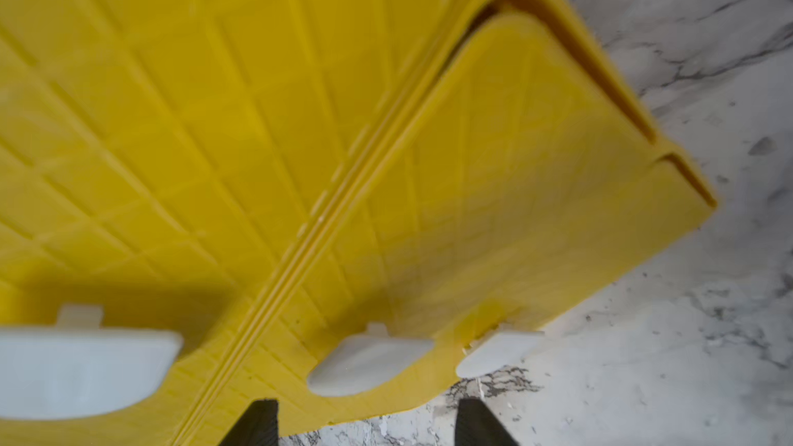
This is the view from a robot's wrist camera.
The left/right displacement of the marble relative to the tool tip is 12.3 centimetres right.
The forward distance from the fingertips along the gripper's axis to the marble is 3.0 centimetres.
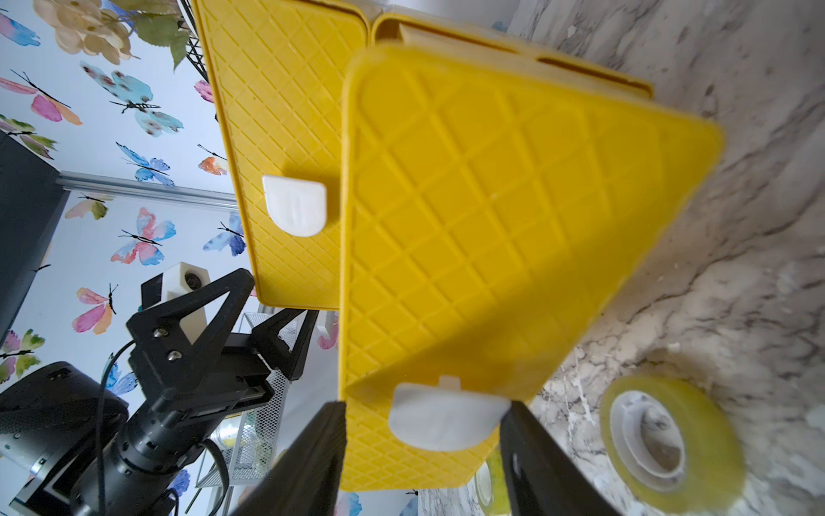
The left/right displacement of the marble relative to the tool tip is 12.3 centimetres right.
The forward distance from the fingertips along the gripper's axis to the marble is 3.4 centimetres.
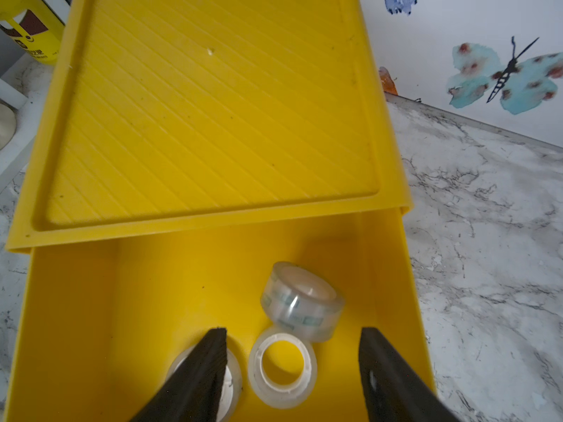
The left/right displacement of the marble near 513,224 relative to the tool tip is 30.6 centimetres right.
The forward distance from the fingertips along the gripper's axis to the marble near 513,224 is 21.8 centimetres.
